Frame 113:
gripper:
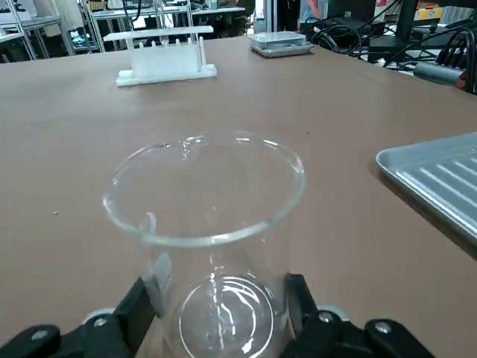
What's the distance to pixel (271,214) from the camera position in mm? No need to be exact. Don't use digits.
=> two hundred eleven millimetres
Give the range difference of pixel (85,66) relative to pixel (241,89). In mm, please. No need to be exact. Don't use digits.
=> three hundred twenty-four millimetres
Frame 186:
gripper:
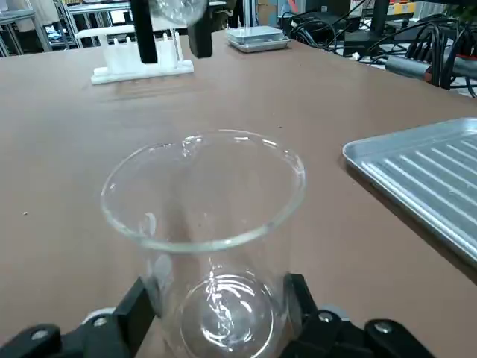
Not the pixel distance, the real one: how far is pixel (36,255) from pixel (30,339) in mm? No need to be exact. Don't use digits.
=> one hundred fifty-two millimetres
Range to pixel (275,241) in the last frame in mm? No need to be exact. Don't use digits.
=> two hundred nine millimetres
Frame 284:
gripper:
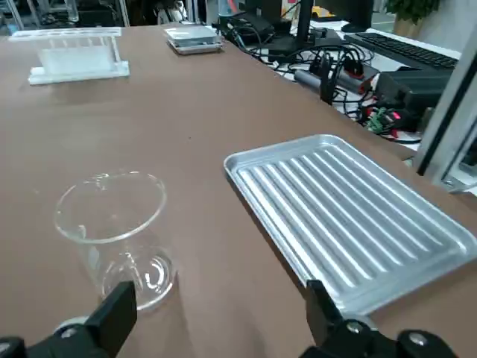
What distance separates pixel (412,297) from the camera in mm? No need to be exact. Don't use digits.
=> two hundred sixty-one millimetres
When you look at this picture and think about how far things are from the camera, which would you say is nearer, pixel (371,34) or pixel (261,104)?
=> pixel (261,104)
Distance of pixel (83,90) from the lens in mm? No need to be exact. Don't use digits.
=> six hundred thirty-nine millimetres
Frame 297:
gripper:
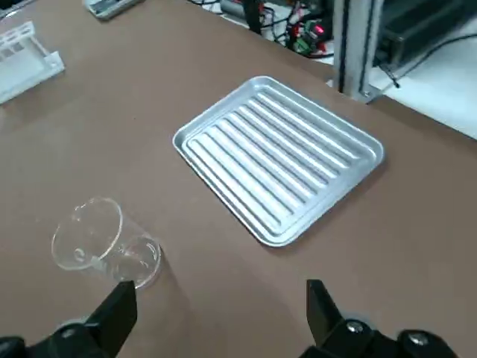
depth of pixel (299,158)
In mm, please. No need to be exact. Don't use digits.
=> three hundred ninety-seven millimetres
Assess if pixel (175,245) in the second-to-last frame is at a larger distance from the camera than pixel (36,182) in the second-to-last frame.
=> no
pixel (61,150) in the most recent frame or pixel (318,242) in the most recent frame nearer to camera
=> pixel (318,242) in the most recent frame
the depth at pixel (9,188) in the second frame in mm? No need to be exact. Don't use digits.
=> two hundred ninety-eight millimetres
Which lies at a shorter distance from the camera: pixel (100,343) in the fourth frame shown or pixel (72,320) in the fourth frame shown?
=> pixel (100,343) in the fourth frame shown
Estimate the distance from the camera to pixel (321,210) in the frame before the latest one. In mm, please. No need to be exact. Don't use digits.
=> three hundred forty-six millimetres
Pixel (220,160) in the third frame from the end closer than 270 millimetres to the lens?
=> yes
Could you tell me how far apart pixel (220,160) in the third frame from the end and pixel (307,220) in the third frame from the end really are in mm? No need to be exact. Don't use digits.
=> ninety-nine millimetres
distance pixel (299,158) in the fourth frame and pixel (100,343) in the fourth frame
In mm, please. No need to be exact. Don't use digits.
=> three hundred thirty-three millimetres
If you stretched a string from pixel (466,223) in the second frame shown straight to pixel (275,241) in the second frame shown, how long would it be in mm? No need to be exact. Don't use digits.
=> one hundred forty-five millimetres
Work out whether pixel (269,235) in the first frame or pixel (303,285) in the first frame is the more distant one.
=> pixel (269,235) in the first frame
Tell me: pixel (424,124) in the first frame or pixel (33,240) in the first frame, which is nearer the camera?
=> pixel (33,240) in the first frame
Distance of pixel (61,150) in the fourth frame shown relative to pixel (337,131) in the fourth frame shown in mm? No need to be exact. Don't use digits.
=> four hundred eighty-eight millimetres
